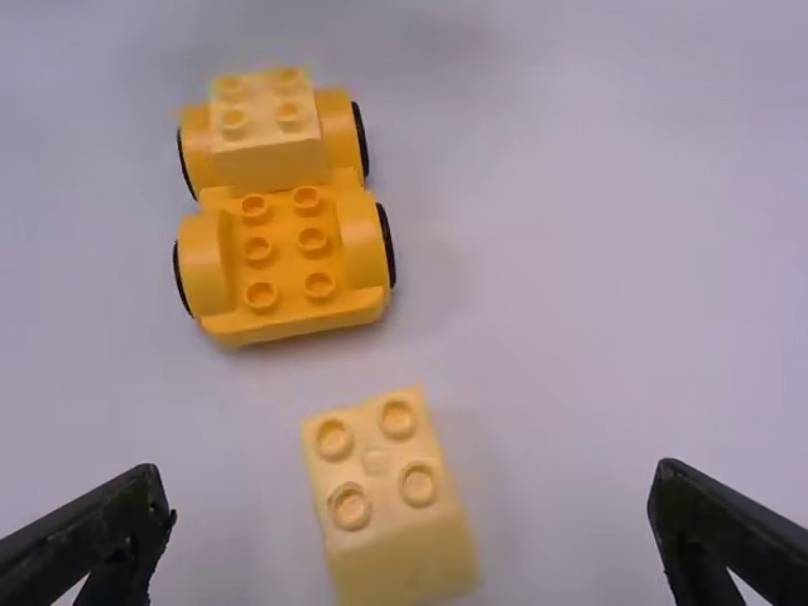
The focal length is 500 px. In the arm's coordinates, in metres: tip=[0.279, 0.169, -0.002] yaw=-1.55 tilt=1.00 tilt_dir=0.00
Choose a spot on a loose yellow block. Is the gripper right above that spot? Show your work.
Loose yellow block: pixel (395, 535)
Spot straight below the gripper: (407, 508)
Offset right in the image ≈ -0.002 m
Offset up in the image ≈ -0.006 m
Image right, in the arm's axes = (cos(yaw), sin(yaw)) = (cos(-1.55), sin(-1.55)) = (0.021, -1.000)
Image up, in the arm's axes = (-sin(yaw), cos(yaw)) = (1.000, 0.021)
Move = offset right × image right + offset up × image up = -0.002 × (0.021, -1.000) + (-0.006) × (1.000, 0.021) = (-0.006, 0.002) m
Goal = tip + move = (0.279, 0.169) + (-0.006, 0.002) = (0.273, 0.171) m
Length of the move = √((-0.006)² + 0.002²) = 0.006 m
Lined up (within 0.02 m)? 0.006 < 0.02, so yes
